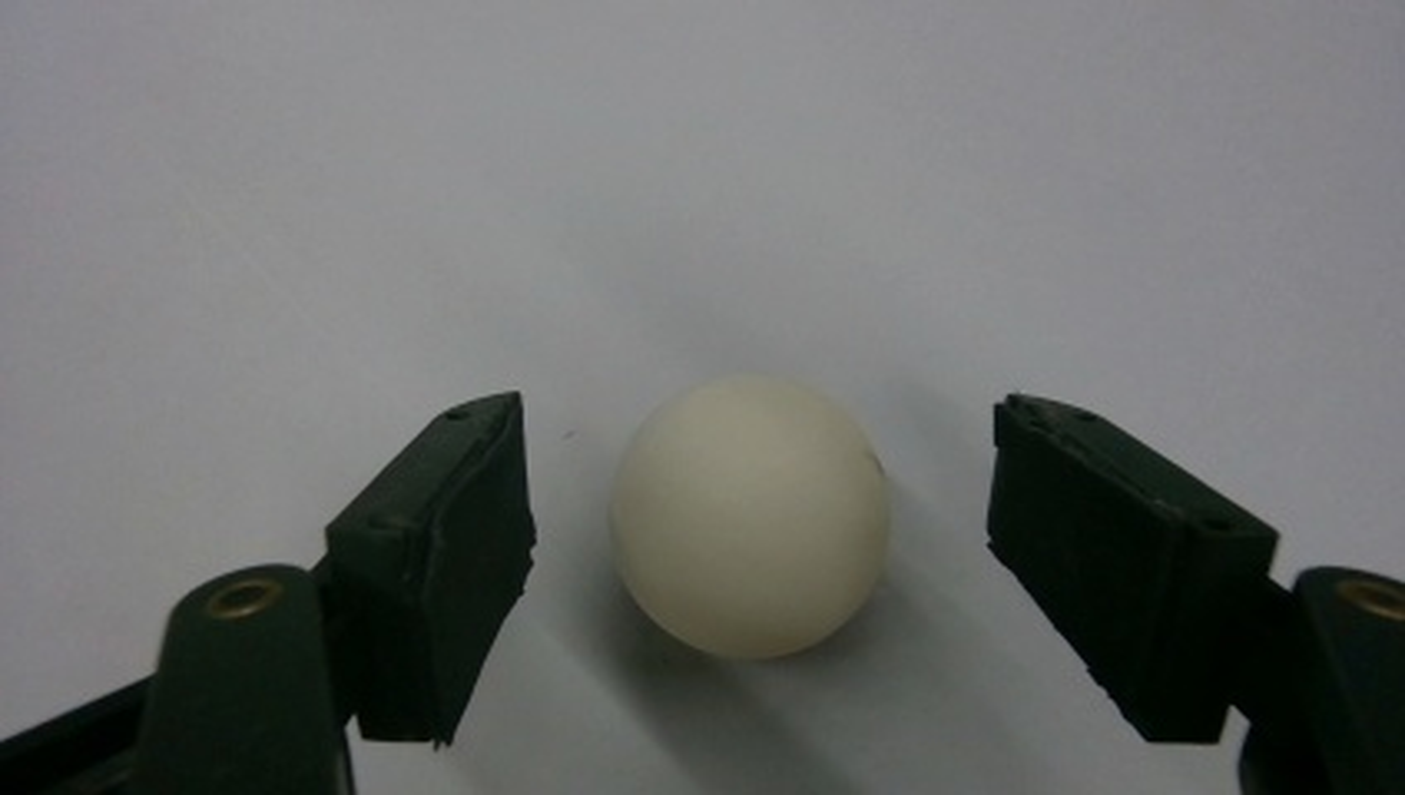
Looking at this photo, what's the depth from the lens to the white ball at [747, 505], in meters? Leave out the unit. 0.093
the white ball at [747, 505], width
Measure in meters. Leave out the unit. 0.038
